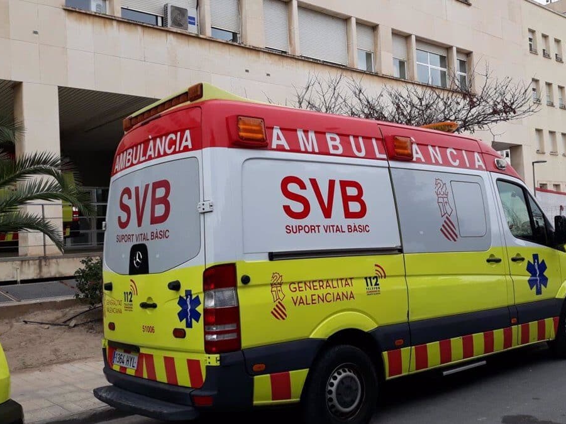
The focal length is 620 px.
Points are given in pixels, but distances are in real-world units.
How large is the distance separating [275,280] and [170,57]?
12.9 metres

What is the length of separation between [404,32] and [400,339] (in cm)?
1924

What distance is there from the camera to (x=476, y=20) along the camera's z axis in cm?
2579

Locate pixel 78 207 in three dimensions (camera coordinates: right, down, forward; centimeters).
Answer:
(-253, -5, 788)

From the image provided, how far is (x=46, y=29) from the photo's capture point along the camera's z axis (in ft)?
47.5

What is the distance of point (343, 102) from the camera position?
17.9 m

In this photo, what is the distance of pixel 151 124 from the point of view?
5319 mm

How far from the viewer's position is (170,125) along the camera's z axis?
5.01 m

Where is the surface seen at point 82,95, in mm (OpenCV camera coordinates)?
(-4998, -2902, 15879)

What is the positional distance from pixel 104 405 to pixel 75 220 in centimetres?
1133

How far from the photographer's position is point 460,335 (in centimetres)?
589

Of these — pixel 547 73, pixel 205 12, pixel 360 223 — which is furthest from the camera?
pixel 547 73

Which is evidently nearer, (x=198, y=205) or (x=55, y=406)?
(x=198, y=205)

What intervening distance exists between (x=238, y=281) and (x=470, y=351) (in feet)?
9.22

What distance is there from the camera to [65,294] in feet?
36.8

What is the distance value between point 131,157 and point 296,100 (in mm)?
13791

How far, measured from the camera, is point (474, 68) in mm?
25240

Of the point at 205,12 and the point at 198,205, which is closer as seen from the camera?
the point at 198,205

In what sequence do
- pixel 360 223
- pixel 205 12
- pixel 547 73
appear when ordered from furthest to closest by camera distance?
1. pixel 547 73
2. pixel 205 12
3. pixel 360 223

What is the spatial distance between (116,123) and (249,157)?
16008 mm

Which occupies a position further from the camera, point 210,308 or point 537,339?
point 537,339

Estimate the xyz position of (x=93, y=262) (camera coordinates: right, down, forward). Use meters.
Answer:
(-3.11, 0.83, 10.47)

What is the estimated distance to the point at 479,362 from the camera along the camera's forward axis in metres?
6.14
